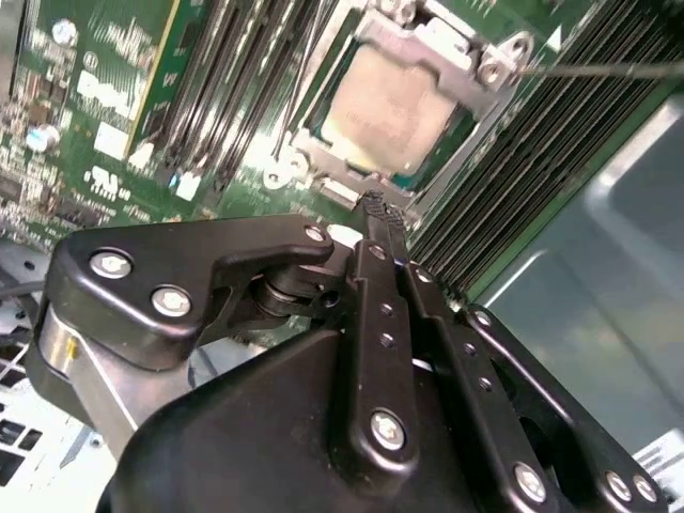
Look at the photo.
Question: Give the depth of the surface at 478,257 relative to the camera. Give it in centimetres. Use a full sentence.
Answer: Relative to the camera, the surface at 478,257 sits at a depth of 20.3 cm.

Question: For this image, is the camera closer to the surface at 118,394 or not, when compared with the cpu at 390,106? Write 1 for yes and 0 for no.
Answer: 1

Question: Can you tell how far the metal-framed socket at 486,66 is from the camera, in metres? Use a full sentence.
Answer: In this image, the depth of the metal-framed socket at 486,66 is roughly 0.157 m.

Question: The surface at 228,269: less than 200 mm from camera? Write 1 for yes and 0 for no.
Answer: 1

